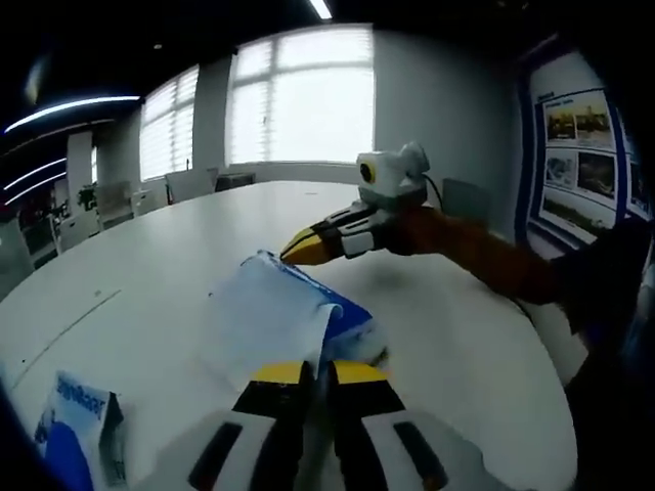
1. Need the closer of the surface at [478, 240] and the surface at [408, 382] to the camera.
The surface at [408, 382]
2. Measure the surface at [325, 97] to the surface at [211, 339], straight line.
238.6 centimeters
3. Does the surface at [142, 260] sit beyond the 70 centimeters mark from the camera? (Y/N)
N
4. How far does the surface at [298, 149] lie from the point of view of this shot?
209.7 centimeters
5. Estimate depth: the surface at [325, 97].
178.2 centimeters
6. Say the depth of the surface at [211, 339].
16.8 centimeters
